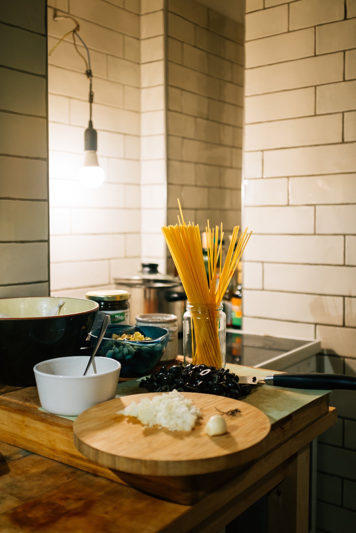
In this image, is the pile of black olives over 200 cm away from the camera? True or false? False
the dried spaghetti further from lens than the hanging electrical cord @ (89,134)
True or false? False
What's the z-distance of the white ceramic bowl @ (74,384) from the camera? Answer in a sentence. The camera is separated from the white ceramic bowl @ (74,384) by 97 cm.
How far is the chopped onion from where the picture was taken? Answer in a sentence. The estimated depth of the chopped onion from the camera is 91 cm.
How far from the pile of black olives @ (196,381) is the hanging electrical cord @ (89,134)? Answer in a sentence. The estimated distance from the pile of black olives @ (196,381) to the hanging electrical cord @ (89,134) is 100 cm.
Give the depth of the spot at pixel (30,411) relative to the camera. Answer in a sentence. The spot at pixel (30,411) has a depth from the camera of 102 cm.
